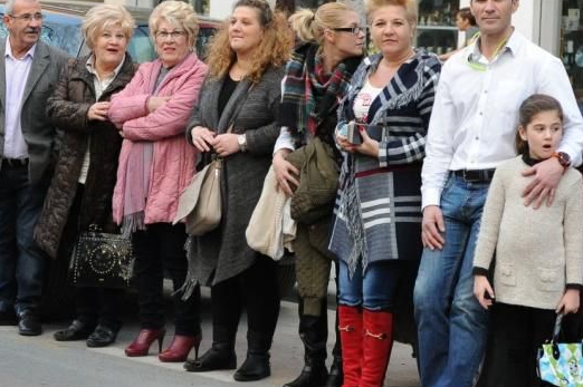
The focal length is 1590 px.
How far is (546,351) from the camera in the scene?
6187mm

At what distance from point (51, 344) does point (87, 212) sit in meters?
0.76

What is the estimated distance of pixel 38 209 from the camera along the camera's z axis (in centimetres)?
861

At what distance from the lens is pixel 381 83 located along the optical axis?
6786 millimetres

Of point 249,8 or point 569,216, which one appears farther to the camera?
point 249,8

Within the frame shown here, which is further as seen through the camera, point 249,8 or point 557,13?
point 557,13

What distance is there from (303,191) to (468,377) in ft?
3.84

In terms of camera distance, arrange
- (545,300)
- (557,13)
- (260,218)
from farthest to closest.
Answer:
(557,13), (260,218), (545,300)

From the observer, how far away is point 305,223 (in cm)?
712

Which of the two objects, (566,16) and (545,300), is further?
(566,16)

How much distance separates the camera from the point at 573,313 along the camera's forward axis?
625 cm

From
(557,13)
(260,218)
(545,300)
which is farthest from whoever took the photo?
(557,13)

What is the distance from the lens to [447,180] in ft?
21.3

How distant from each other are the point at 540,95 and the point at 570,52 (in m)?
11.0

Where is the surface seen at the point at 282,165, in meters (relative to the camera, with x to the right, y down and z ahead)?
(-0.04, -0.13, 7.17)

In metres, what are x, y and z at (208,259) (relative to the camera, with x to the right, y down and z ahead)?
(-0.40, 0.32, 7.65)

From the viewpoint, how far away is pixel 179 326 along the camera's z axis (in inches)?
317

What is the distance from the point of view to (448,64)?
6507 millimetres

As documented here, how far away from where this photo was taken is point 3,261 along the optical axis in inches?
344

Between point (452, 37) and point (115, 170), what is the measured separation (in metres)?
9.79

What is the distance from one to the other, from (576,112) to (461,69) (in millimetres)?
516

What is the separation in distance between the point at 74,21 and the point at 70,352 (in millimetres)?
1955

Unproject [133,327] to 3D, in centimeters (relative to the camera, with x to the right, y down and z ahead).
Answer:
(-91, 77, 909)
